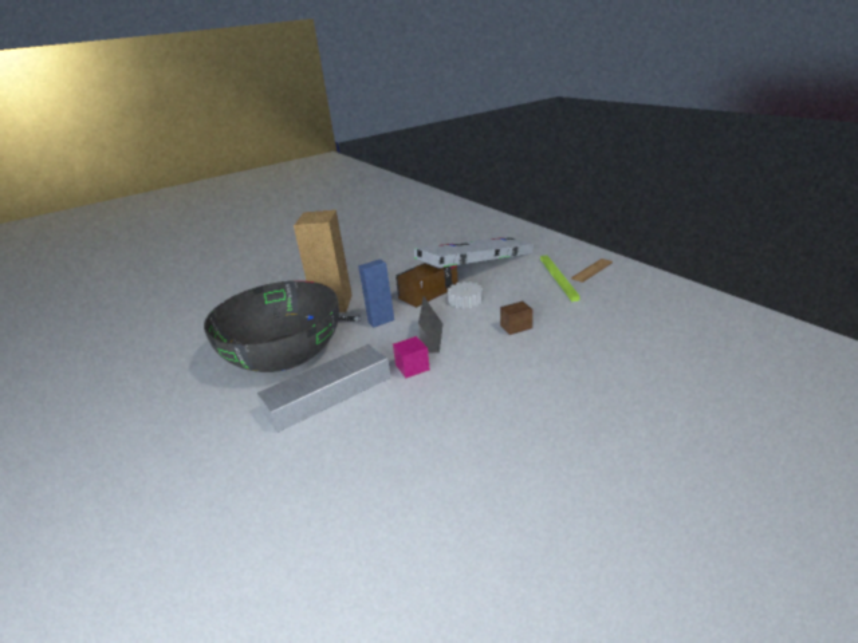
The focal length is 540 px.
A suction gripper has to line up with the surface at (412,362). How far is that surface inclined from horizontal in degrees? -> 90°
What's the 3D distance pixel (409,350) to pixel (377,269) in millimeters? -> 142 millimeters
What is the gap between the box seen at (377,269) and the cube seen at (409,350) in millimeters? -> 104 millimeters
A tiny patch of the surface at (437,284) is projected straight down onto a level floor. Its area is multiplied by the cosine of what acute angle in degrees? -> 90°
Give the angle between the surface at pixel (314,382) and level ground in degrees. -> 1°
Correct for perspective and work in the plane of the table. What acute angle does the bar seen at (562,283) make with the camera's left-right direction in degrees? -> 84°
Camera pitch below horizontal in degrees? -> 30°
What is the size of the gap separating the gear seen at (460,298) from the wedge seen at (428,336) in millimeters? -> 47 millimeters
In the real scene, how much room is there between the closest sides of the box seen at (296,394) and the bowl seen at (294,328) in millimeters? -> 25 millimeters
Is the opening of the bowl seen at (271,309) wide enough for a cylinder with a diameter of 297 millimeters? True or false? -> false
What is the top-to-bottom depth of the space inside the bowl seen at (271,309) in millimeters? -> 65 millimeters
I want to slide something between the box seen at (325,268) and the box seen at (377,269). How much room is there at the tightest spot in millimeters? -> 52 millimeters
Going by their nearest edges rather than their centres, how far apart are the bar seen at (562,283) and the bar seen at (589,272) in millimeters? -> 12 millimeters
